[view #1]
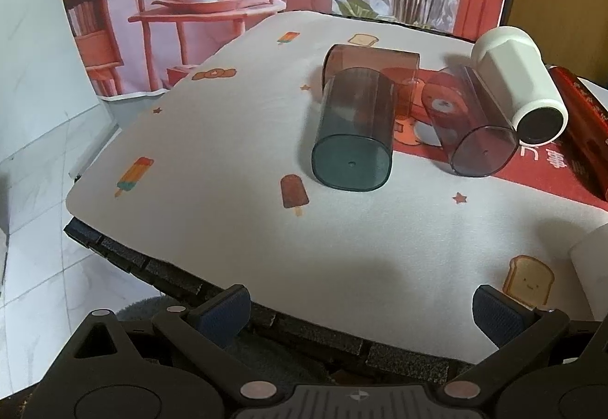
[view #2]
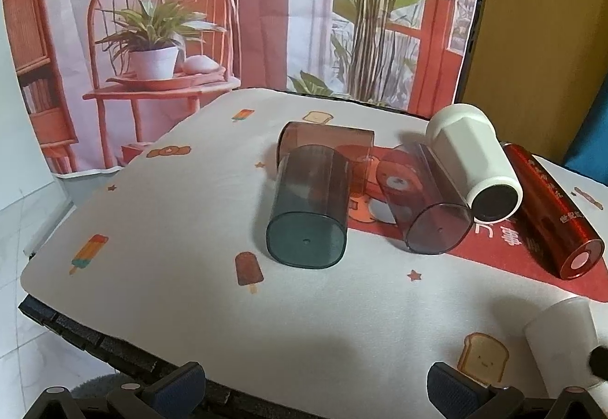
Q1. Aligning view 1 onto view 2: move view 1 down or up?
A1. Down

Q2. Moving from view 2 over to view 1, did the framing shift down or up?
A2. Down

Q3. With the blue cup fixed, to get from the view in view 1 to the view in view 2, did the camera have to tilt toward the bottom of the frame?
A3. No

